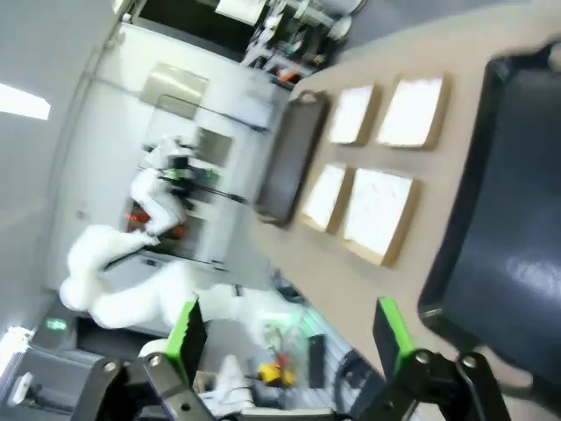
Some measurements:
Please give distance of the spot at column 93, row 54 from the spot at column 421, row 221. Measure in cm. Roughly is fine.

384 cm

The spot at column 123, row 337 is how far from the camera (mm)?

3687 mm

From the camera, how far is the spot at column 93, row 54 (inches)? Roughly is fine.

112 in

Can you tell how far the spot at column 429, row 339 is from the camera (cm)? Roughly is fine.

37 cm

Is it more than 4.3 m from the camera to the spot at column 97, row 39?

no

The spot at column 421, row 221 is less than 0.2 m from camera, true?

no

